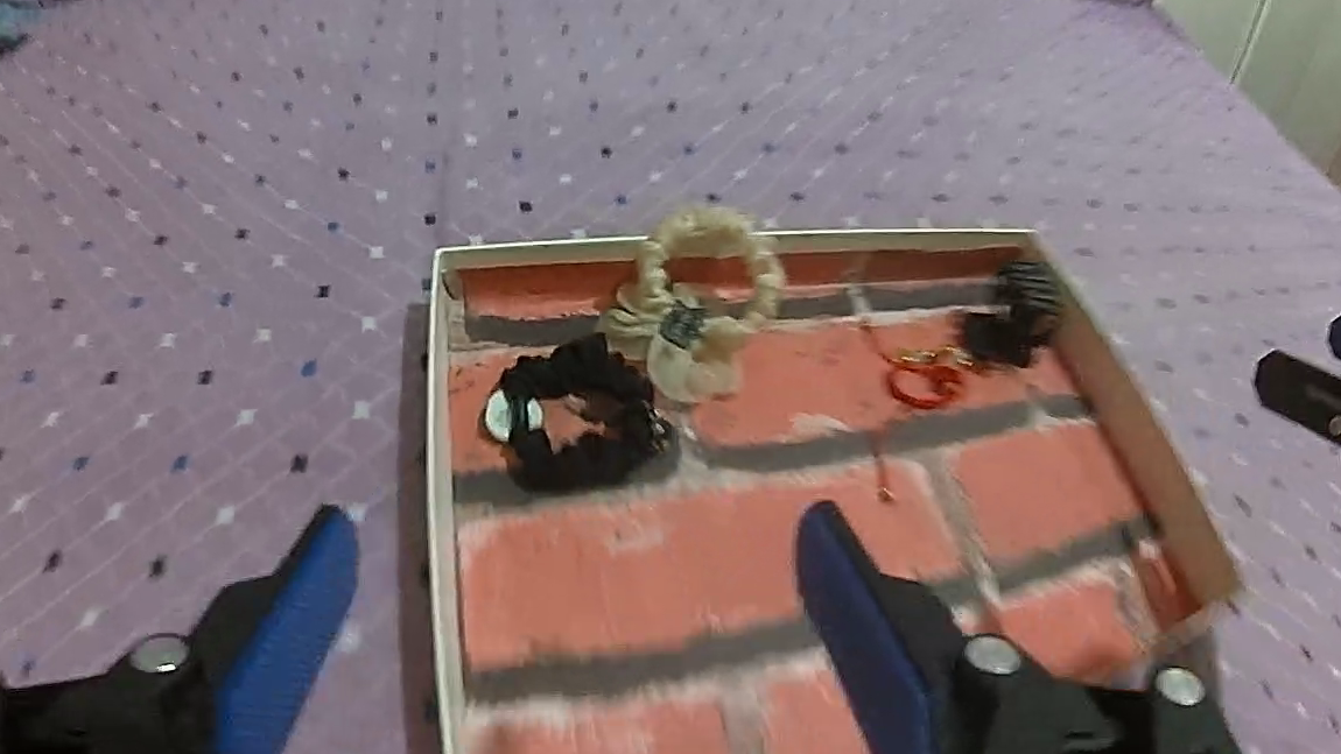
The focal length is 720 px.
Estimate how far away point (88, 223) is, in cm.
37.4
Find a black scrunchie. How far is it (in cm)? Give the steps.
Location: (599, 458)
Opposite edges: (510, 440), (653, 393)
Size in the image = sqrt((653 - 510)^2 + (440 - 393)^2) = 151 px
True size ≈ 5.9 cm
Distance from the camera = focal length * true size / size in the image = 720 * 5.9 / 151 = 28.1 cm
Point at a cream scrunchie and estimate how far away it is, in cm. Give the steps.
Location: (658, 322)
Opposite edges: (637, 269), (753, 332)
Size in the image = sqrt((753 - 637)^2 + (332 - 269)^2) = 132 px
True size ≈ 5.7 cm
Distance from the camera = focal length * true size / size in the image = 720 * 5.7 / 132 = 31.1 cm
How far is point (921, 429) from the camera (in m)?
0.296
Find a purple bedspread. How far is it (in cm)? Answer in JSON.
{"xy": [113, 322], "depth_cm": 32.0}
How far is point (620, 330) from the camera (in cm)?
31.0
